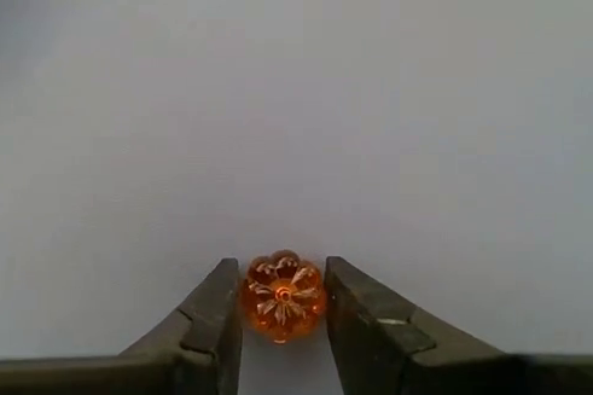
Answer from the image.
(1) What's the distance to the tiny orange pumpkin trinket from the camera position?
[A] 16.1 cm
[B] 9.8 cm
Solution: B
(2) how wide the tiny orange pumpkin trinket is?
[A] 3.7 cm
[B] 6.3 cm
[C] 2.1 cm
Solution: C
